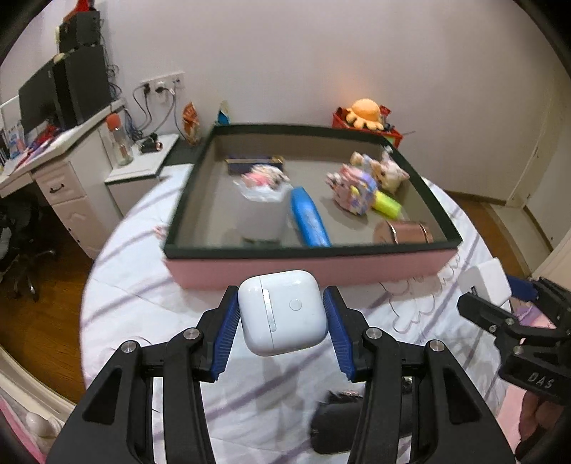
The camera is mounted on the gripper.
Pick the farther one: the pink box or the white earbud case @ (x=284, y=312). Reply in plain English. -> The pink box, by depth.
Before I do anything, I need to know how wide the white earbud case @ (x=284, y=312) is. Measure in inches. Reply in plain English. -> Looks like 1.6 inches.
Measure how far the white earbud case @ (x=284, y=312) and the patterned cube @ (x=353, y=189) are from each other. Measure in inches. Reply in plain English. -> They're about 7.2 inches apart.
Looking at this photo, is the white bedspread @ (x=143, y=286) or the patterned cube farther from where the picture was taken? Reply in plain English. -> The patterned cube, it's more distant.
